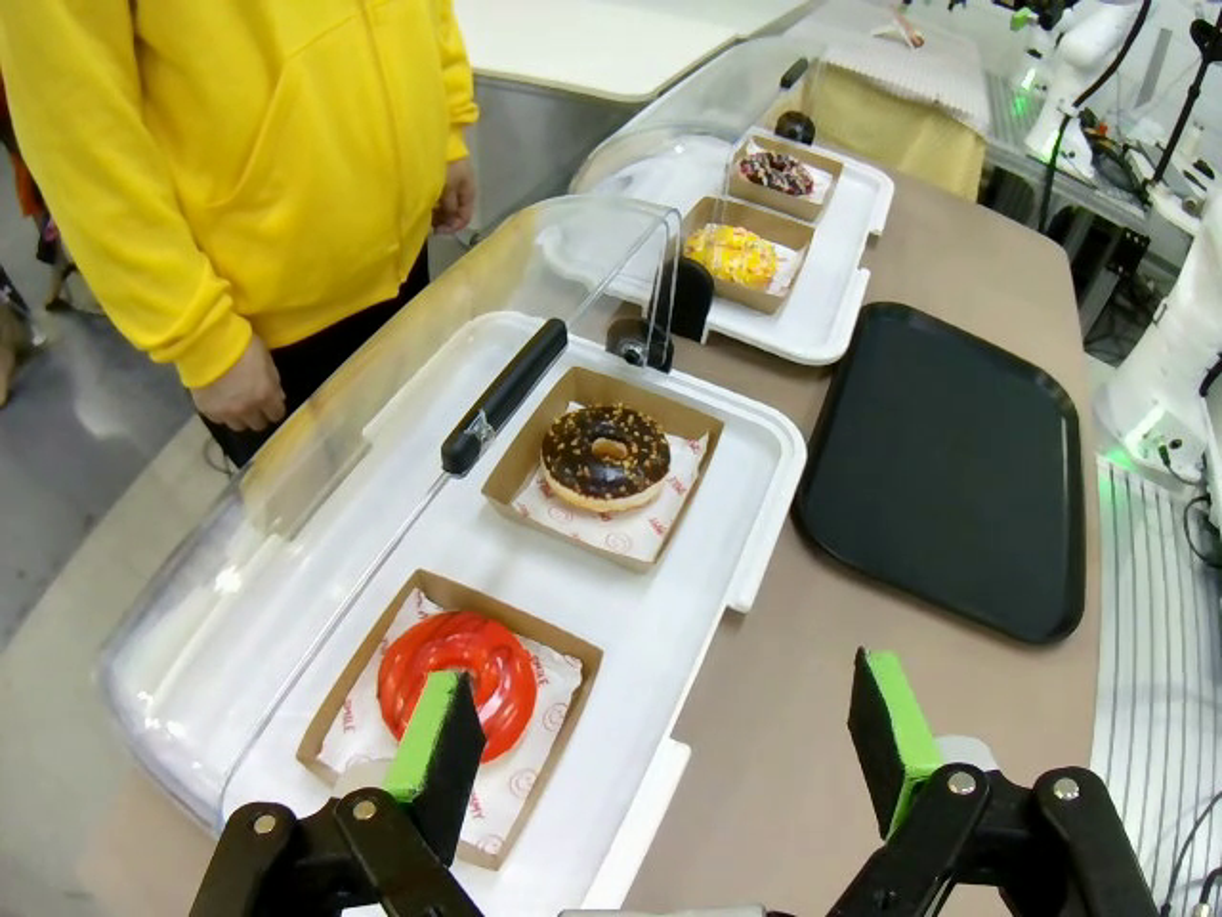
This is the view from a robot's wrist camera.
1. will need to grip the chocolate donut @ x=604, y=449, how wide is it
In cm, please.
9.1 centimetres
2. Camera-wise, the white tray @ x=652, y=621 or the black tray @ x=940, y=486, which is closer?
the white tray
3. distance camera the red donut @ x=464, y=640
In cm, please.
38.7 centimetres
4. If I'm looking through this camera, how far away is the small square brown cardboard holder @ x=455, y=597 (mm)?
416 millimetres
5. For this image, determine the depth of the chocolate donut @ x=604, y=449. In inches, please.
19.7 inches
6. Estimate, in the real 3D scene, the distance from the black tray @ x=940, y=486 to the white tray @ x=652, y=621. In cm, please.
28.2 centimetres
